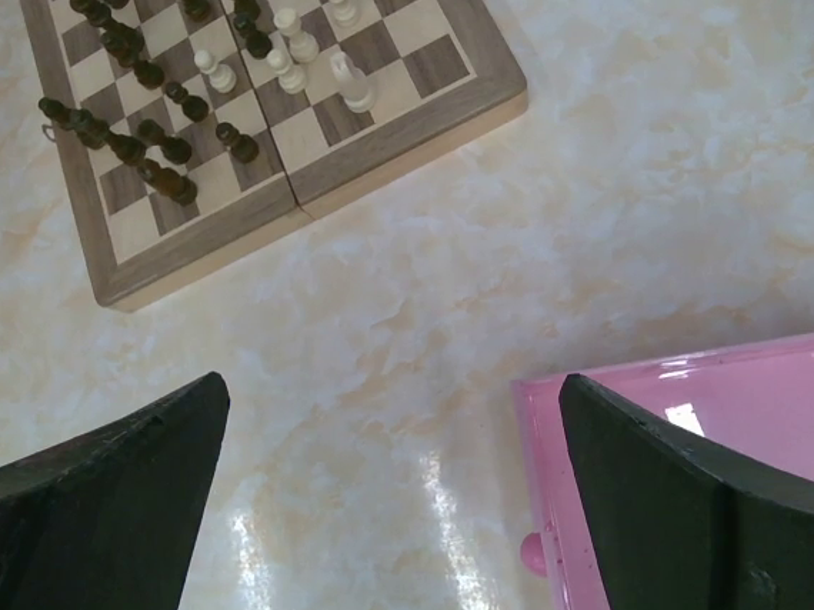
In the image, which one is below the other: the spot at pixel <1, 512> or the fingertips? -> the spot at pixel <1, 512>
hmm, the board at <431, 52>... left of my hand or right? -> right
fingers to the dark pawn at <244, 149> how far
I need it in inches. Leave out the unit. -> 9.0
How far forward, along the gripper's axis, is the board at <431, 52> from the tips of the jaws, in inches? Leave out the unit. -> 9.3
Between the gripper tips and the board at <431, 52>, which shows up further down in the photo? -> the gripper tips
